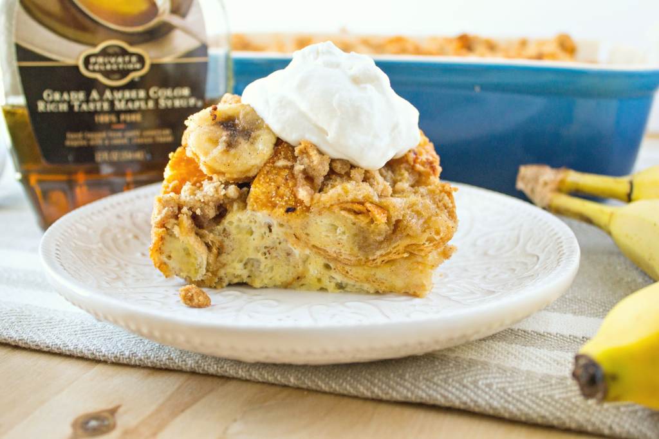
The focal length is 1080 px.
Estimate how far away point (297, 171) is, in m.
0.388
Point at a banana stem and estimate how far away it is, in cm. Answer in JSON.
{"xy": [596, 185], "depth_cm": 49.9}
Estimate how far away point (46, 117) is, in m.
0.499
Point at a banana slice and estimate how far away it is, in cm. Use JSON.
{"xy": [228, 141], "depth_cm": 39.3}
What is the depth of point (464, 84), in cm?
55.2
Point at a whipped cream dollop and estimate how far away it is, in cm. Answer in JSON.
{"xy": [336, 106], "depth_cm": 38.6}
